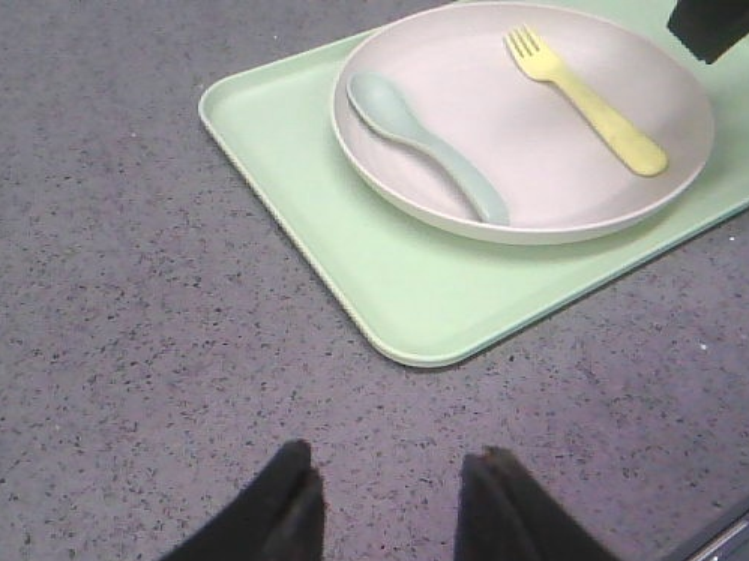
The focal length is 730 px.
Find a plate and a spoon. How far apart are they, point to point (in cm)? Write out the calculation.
Plate: at (566, 191), depth ≈ 42.7 cm
Spoon: at (377, 98), depth ≈ 45.6 cm
Gap in the image plane ≈ 12.7 cm
Depth gap = 45.6 - 42.7 = 2.9 cm
Total distance = sqrt(gap in the image plane^2 + depth gap^2) = sqrt(12.7^2 + 2.9^2) = 13.0 cm
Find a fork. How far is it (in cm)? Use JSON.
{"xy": [533, 56], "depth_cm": 50.3}
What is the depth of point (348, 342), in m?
0.363
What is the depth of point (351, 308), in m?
0.360
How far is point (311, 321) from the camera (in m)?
0.371
